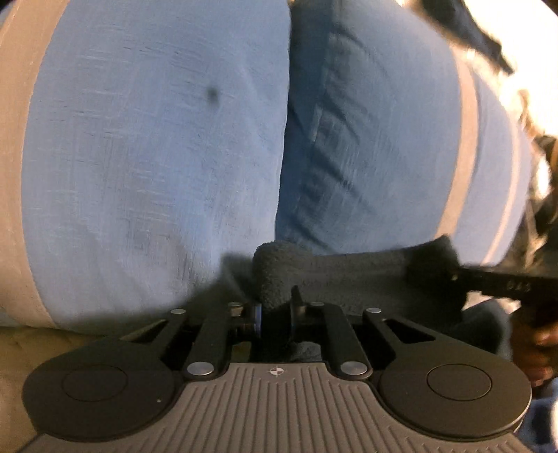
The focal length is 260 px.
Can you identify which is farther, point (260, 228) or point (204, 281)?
point (260, 228)

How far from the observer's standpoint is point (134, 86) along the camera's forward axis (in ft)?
0.334

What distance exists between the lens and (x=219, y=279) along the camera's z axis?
0.160 metres

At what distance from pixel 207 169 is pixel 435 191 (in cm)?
22.7

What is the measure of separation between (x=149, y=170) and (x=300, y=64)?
13.4cm

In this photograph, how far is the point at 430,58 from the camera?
0.182 meters

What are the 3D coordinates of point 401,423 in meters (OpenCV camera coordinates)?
(0.027, 0.042, 0.037)

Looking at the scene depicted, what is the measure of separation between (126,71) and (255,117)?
0.285 feet

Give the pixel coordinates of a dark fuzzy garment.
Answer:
[349, 275]

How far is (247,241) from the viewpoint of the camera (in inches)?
6.74

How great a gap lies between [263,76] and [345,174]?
0.095 metres

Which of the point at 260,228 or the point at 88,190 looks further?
the point at 260,228

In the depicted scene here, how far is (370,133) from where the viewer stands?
0.598 ft

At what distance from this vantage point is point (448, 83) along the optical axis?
0.649ft

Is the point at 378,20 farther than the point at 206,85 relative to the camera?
Yes

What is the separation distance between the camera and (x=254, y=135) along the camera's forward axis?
6.22 inches

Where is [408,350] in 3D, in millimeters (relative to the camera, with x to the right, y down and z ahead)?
(39, 36, 62)

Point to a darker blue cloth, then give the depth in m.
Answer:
(349, 139), 0.179 m

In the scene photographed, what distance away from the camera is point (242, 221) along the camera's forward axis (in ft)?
0.541
